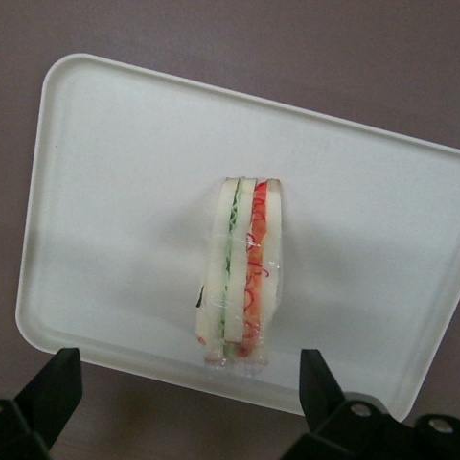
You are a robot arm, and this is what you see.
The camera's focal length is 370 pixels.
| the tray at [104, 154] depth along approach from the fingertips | 17.0 cm |
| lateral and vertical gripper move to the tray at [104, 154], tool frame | left by 8.6 cm, then up by 9.4 cm |
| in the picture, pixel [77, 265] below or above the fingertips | above |
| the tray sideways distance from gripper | left by 8.6 cm |
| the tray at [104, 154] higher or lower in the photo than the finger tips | higher |
